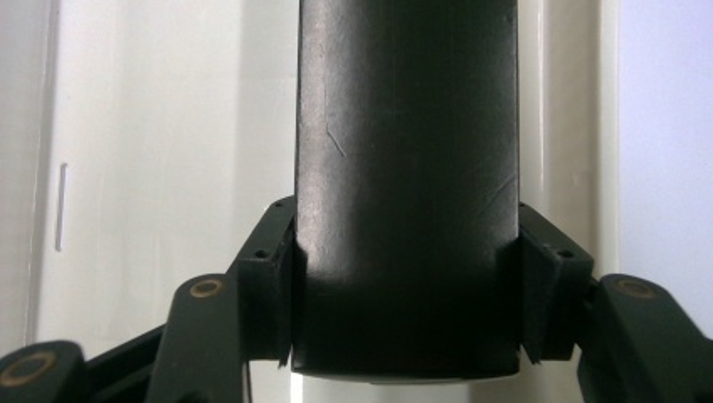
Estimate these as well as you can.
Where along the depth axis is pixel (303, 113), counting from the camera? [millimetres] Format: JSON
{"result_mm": 85}
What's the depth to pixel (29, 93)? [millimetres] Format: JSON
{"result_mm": 140}
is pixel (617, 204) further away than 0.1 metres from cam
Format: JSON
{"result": true}
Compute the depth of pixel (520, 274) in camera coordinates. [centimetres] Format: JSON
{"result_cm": 8}
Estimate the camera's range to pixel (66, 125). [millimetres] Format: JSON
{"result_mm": 145}
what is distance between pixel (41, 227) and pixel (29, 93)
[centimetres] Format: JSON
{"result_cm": 5}
